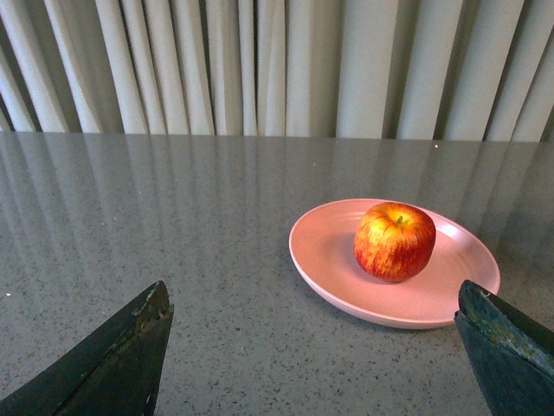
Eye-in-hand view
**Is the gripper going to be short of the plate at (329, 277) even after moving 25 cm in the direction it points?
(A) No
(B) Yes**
A

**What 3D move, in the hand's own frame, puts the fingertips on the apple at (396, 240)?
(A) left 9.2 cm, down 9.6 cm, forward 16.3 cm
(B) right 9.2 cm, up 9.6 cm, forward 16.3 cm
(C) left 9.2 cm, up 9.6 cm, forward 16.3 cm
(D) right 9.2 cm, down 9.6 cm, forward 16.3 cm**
D

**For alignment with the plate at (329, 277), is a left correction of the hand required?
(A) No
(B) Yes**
A

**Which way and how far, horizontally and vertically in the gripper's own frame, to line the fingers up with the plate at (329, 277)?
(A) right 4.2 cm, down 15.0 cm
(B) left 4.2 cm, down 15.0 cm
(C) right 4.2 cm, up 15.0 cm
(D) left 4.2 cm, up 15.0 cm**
A

